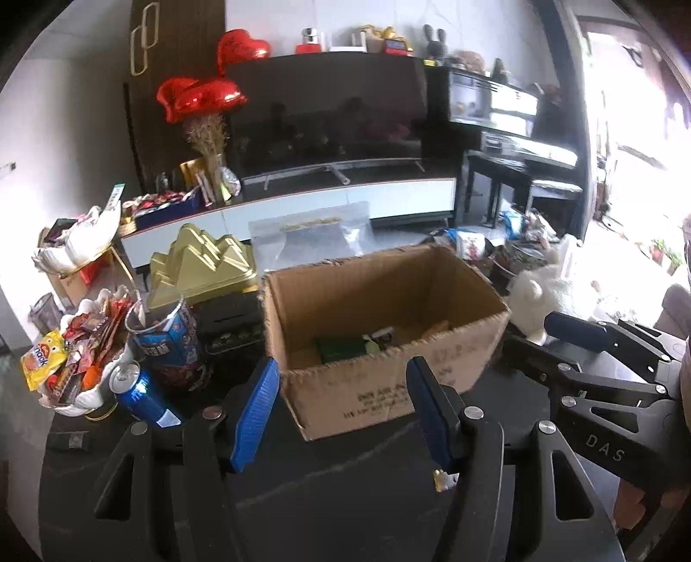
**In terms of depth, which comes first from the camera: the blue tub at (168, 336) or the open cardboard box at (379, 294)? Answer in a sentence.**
Of the blue tub at (168, 336) and the open cardboard box at (379, 294), the lower depth value goes to the blue tub.

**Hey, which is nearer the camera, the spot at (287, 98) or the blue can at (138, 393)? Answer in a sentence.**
Comparing the spot at (287, 98) and the blue can at (138, 393), the smaller distance from the camera belongs to the blue can at (138, 393).

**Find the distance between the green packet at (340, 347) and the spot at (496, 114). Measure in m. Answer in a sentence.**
The spot at (496, 114) lies at a distance from the green packet at (340, 347) of about 1.916 metres.

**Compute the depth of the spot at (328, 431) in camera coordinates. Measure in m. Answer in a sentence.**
By my estimate, the spot at (328, 431) is 0.274 metres from the camera.

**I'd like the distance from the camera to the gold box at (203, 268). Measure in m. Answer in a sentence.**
Measured from the camera, the gold box at (203, 268) is 0.375 metres away.

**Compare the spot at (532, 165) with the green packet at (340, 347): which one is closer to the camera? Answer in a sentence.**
Of the spot at (532, 165) and the green packet at (340, 347), the shallower in depth is the green packet at (340, 347).

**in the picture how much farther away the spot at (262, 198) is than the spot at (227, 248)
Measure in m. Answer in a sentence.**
The extra depth of the spot at (262, 198) over the spot at (227, 248) is 0.822 metres.

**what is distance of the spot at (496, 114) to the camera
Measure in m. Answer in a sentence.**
Along the camera's viewing axis, the spot at (496, 114) is 1.279 metres out.

